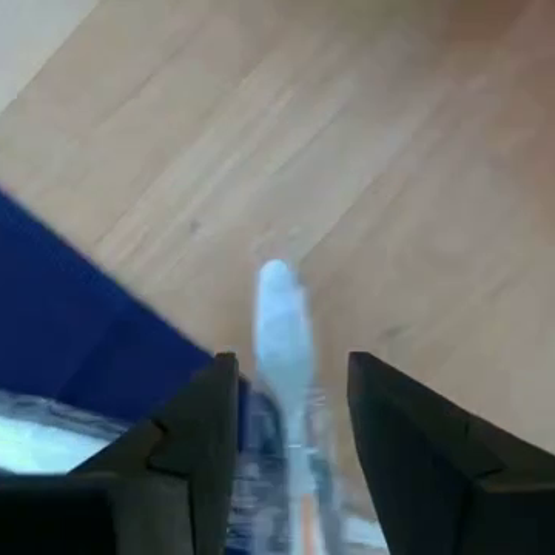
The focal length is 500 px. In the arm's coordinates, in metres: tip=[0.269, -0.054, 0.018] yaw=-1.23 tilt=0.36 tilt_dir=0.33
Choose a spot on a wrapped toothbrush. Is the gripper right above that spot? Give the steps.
Wrapped toothbrush: pixel (279, 347)
Spot straight below the gripper: (280, 354)
Error right in the picture ≈ 0.000 m
Error up in the picture ≈ 0.002 m
Picture right, in the arm's axes = (cos(yaw), sin(yaw)) = (cos(-1.23), sin(-1.23)) = (0.334, -0.942)
Picture up, in the arm's axes = (-sin(yaw), cos(yaw)) = (0.942, 0.334)
Move = error right · picture right + error up · picture up = 0.000 · (0.334, -0.942) + 0.002 · (0.942, 0.334) = (0.002, 0.001) m
Target = tip + move = (0.269, -0.054) + (0.002, 0.001) = (0.271, -0.053) m
Length of the move = √(0.002² + 0.001²) = 0.002 m
Lined up (within 0.02 m)? 0.002 < 0.02, so yes
